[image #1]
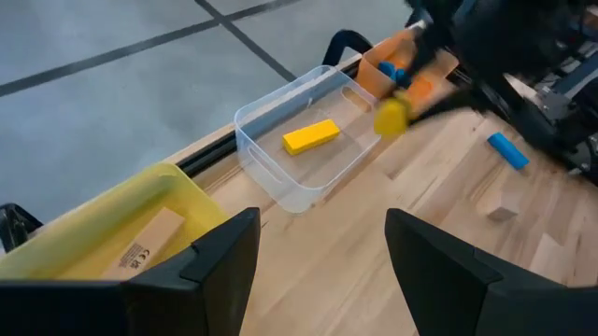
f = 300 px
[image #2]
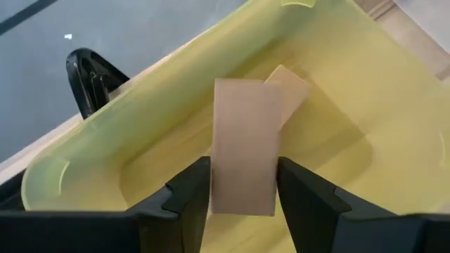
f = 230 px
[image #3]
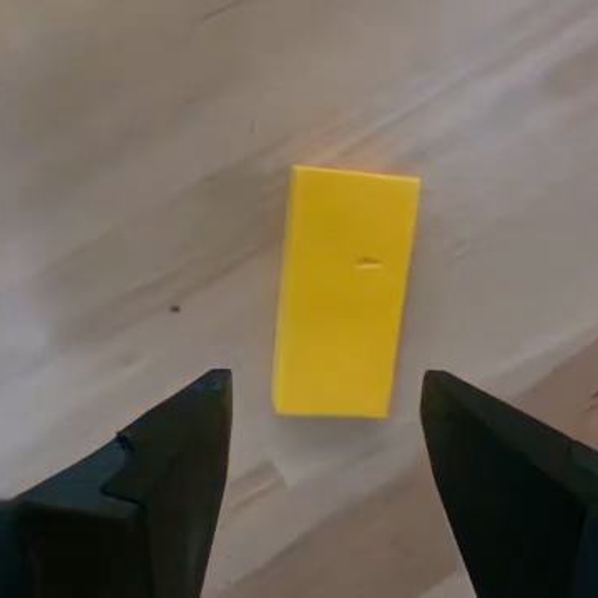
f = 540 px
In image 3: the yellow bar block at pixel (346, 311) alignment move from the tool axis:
0.2 in to the right, 0.4 in up
